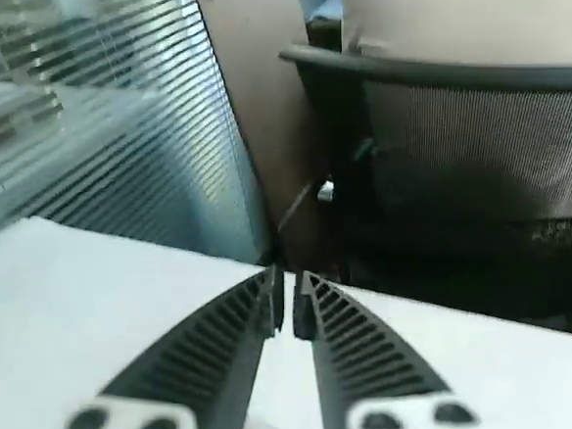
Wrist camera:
Does the spot at pixel (52, 325) appear deeper in the image than the spot at pixel (192, 406)? Answer in JSON. -> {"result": true}
Does the spot at pixel (127, 249) appear deeper in the image than the spot at pixel (349, 396)? Answer in JSON. -> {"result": true}
Does the spot at pixel (7, 154) appear deeper in the image than the spot at pixel (199, 406)? Answer in JSON. -> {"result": true}
What's the camera's distance to the spot at pixel (77, 332) (cm)? No need to be exact. Answer in JSON. -> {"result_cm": 49}
Not the pixel distance, the real one: how far is the spot at pixel (199, 406) from the spot at pixel (127, 249) (cm)? No need to be exact. Answer in JSON. -> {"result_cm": 54}
What distance separates the spot at pixel (52, 325) from the spot at pixel (77, 332) (cm)? No need to be exact. Answer in JSON. -> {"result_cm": 4}
If I drew a straight line from the spot at pixel (7, 154) to the spot at pixel (349, 396), how long would it be (cm)? No need to be exact. Answer in JSON. -> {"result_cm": 78}
